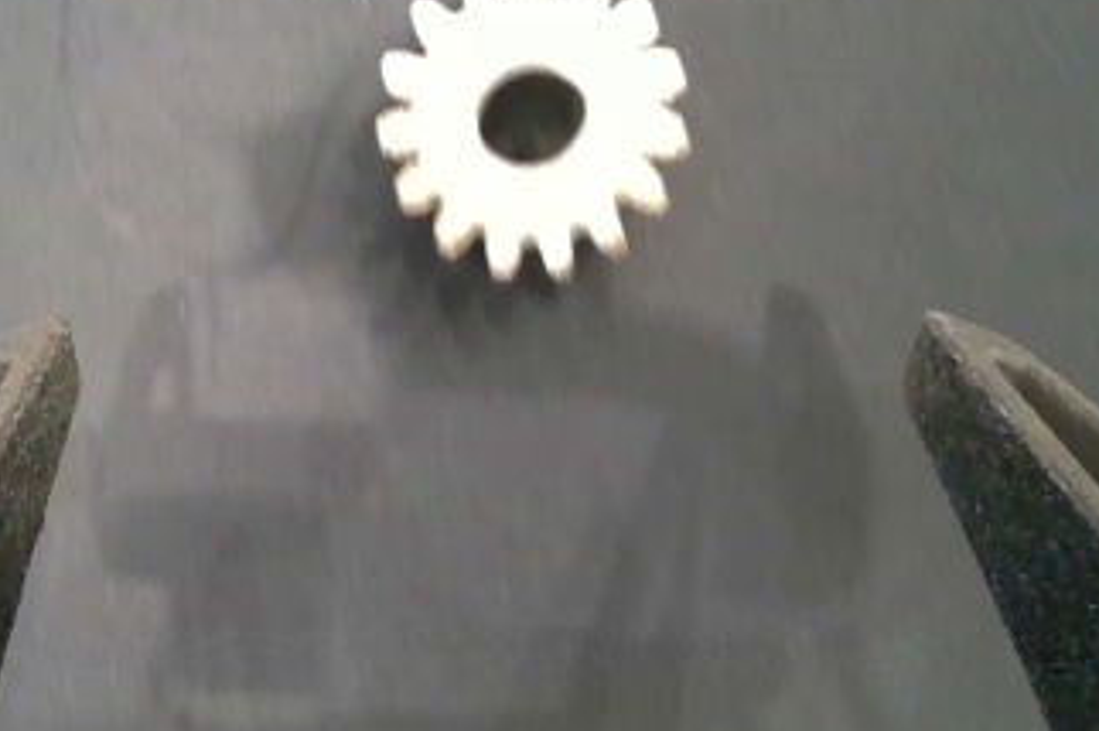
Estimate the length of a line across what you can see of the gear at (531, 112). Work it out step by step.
Actual span ≈ 4.0 cm
Opposite edges: (383, 112), (677, 112)
Span in pixels = 677 - 383 = 294 px
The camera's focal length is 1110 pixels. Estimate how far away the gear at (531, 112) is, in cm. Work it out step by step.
Distance from the camera = focal length × actual span / span in pixels = 1110 × 4.0 / 294 = 15.1 cm
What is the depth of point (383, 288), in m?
0.184
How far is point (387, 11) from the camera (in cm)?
17.2
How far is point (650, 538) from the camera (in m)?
0.192
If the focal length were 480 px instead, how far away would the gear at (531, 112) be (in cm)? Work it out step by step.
Distance from the camera = focal length × actual span / span in pixels = 480 × 4.0 / 294 = 6.5 cm
